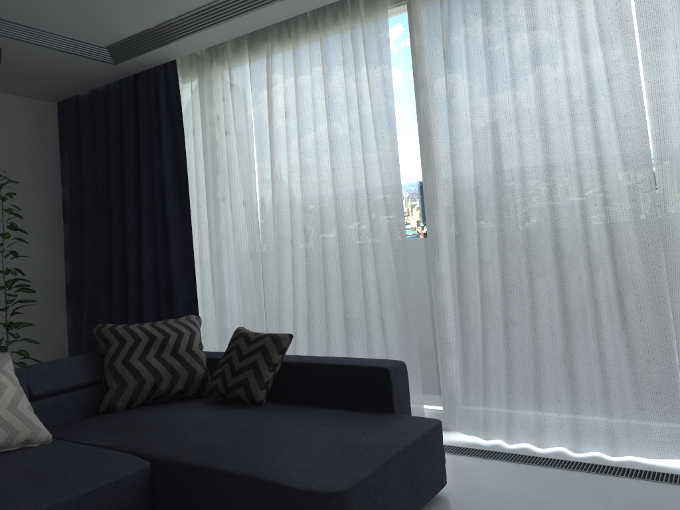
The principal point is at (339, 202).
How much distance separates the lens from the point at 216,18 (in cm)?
365

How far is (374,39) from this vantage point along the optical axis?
11.6 feet

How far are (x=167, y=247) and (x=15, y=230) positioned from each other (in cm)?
111

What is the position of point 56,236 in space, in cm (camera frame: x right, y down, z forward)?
(-246, 30, 509)

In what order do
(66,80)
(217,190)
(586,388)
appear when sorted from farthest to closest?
(66,80) > (217,190) > (586,388)

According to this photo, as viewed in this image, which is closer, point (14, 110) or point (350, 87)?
point (350, 87)

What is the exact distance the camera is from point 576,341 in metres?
2.79

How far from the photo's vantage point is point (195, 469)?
85.3 inches

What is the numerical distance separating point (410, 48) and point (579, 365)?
1980 millimetres

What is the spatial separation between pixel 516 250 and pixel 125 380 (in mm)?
2112

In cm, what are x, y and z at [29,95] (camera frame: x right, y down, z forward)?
(-263, -90, 497)

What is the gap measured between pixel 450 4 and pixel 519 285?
1.54m

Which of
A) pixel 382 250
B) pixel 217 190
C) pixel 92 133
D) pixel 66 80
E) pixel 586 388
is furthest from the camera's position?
pixel 92 133

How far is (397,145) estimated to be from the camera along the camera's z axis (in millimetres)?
3417

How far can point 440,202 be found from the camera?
10.5 ft

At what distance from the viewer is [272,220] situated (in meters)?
3.98

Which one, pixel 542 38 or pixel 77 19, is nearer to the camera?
pixel 542 38

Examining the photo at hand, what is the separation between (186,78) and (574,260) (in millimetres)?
3055

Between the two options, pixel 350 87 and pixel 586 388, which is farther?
pixel 350 87

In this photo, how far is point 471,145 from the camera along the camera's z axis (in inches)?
123

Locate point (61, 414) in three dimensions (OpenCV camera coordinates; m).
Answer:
(-1.37, 1.04, 2.88)

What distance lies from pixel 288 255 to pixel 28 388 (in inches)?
65.5

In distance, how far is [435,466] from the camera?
2388 mm
